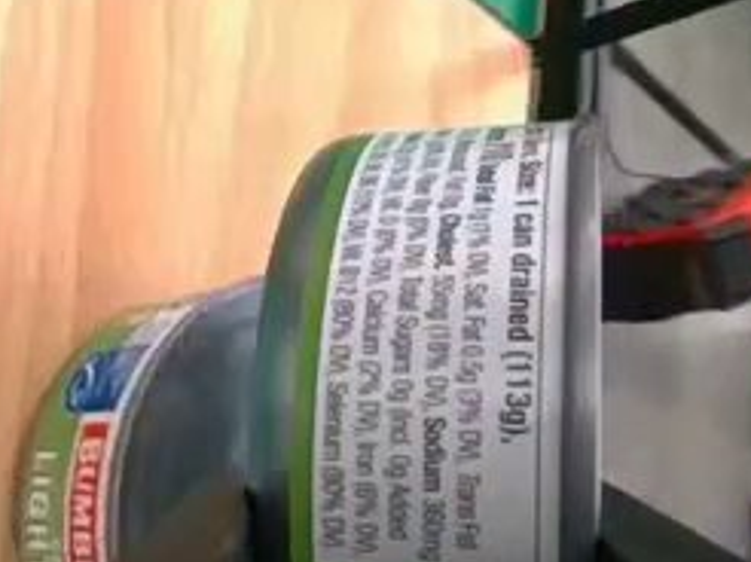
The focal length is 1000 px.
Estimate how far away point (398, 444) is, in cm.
9.5
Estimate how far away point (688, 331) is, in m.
2.316
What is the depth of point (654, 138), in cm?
229.1
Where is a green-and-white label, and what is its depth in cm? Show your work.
Pixel: (431, 343)
Edges: (295, 457), (560, 461)
Span in pixels = √((560 − 295)² + (461 − 457)²) = 265 px
True span ≈ 2.5 cm
Distance = focal length × true span / span in pixels = 1000 × 2.5 / 265 = 9.4 cm
